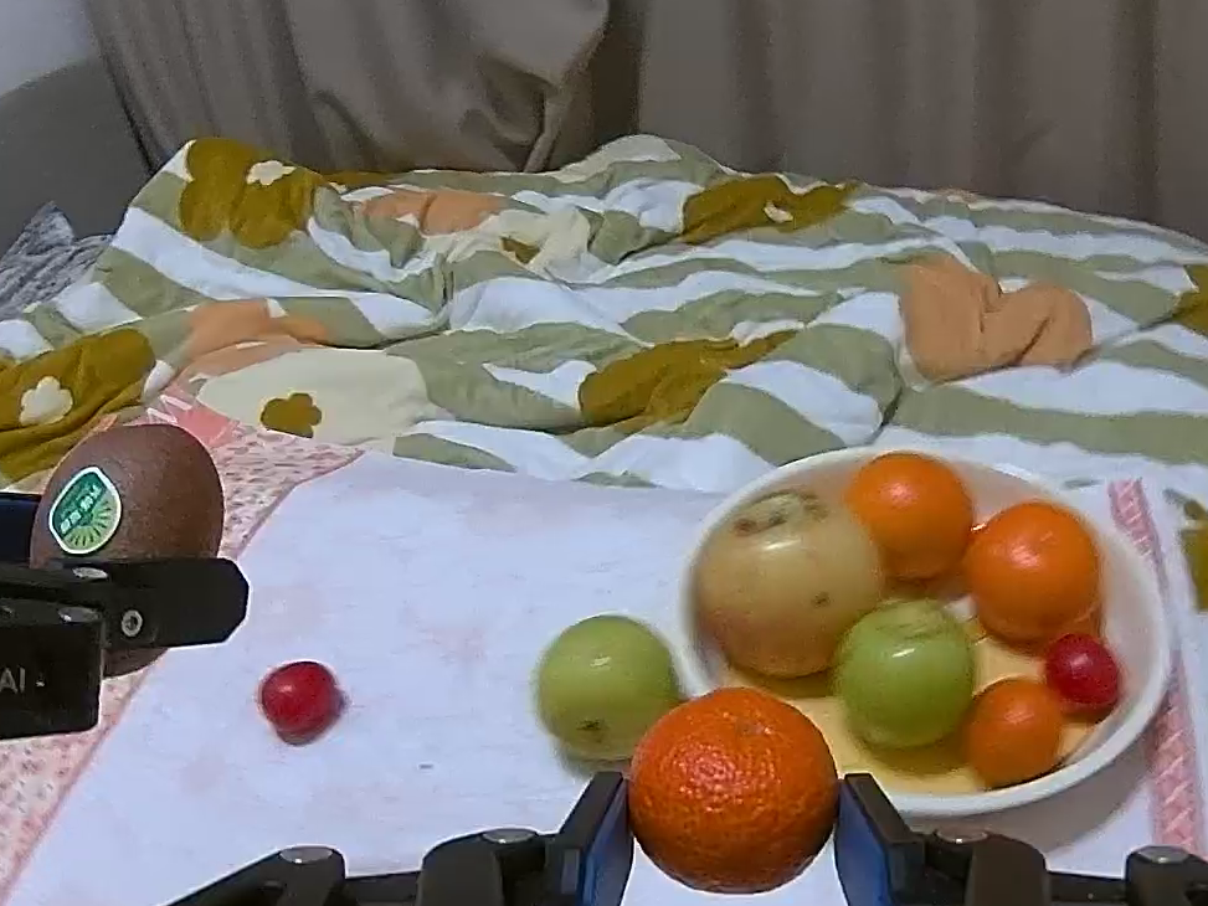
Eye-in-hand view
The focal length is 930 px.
If a tool must reach the green apple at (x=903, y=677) from the side facing the red cherry tomato at (x=296, y=699), is that right or left, from the camera's view?
A) left
B) right
A
If only the right half of the picture were kept, would the red cherry tomato at (x=296, y=699) be cropped out?
A) no
B) yes
B
Which way should the camera pan to bring the green apple to the middle of the frame: right or left?
A) left
B) right
B
